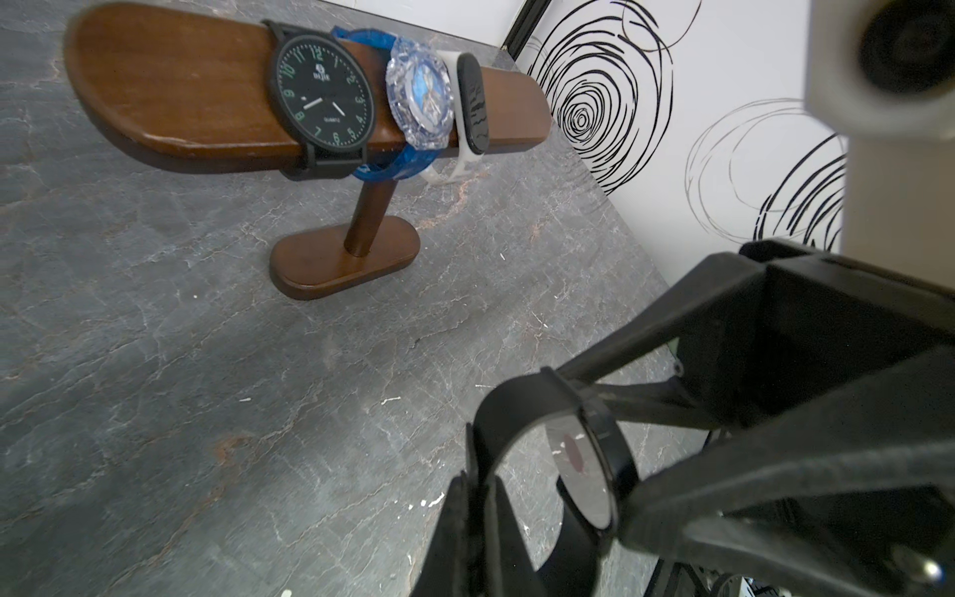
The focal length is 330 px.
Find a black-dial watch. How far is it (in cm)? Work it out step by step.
Pixel: (320, 90)
Opposite edges: (270, 101), (372, 94)
Apparent span = sqrt((372 - 270)^2 + (101 - 94)^2) = 102 px
Physical span ≈ 4.0 cm
Distance from the camera = focal length * physical span / apparent span = 330 * 4.0 / 102 = 12.9 cm
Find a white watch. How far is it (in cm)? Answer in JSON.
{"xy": [462, 63], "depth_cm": 17.2}
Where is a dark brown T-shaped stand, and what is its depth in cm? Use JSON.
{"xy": [167, 71], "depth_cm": 10.5}
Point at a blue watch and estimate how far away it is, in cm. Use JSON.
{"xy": [416, 73], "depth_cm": 14.9}
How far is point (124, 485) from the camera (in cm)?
16.5
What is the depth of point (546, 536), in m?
0.27
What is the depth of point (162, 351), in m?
0.20
